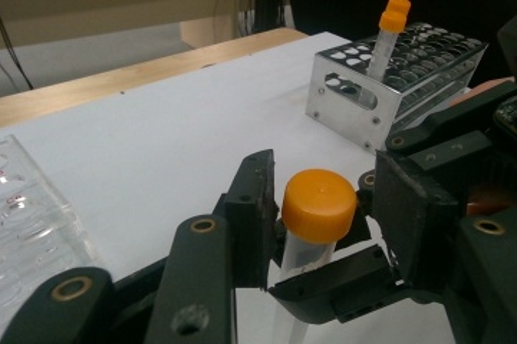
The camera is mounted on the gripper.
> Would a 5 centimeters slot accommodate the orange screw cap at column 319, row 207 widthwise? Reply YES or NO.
YES
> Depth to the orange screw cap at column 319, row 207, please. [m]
0.091 meters
